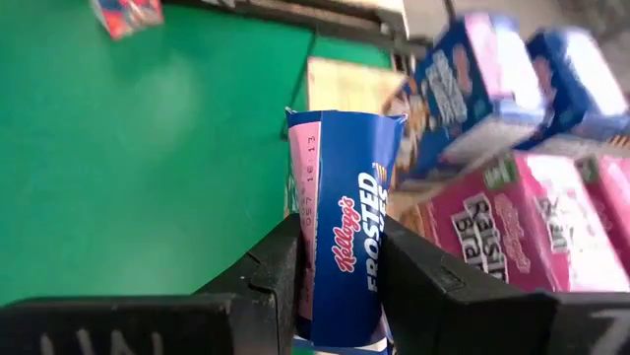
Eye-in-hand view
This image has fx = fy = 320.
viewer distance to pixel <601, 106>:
184 mm
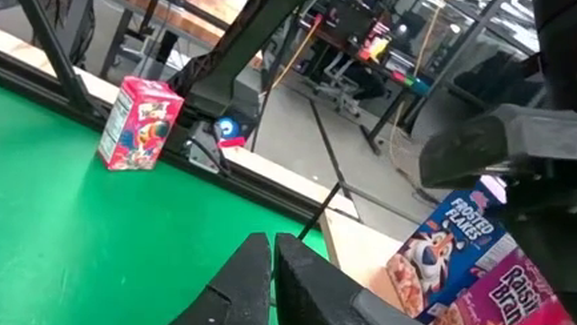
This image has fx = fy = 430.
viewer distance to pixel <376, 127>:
5135 mm
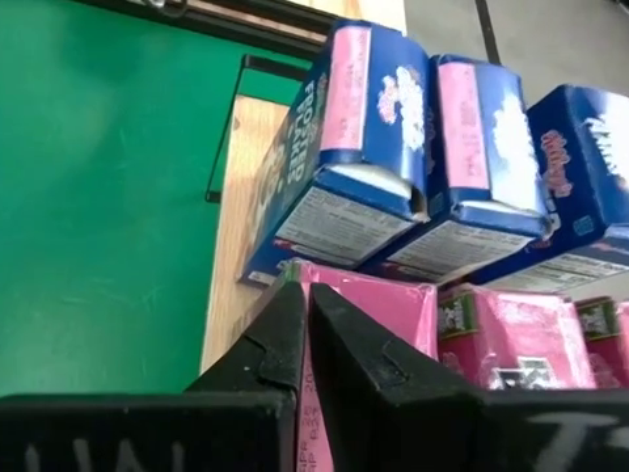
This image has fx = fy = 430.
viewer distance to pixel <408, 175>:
135 mm
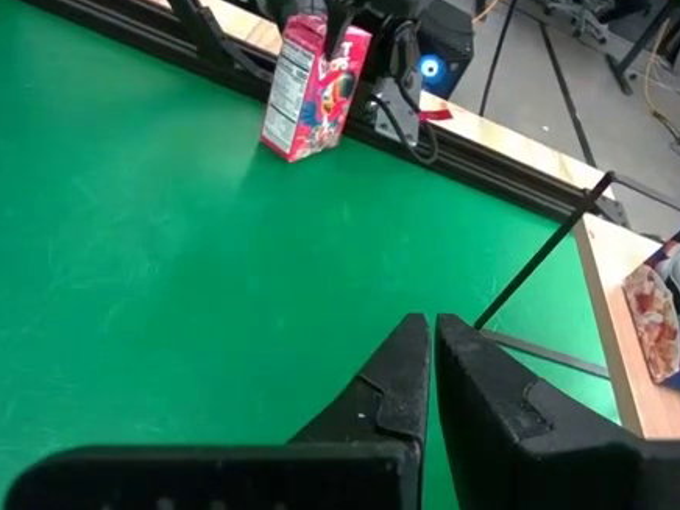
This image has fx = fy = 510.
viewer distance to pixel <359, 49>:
454 mm
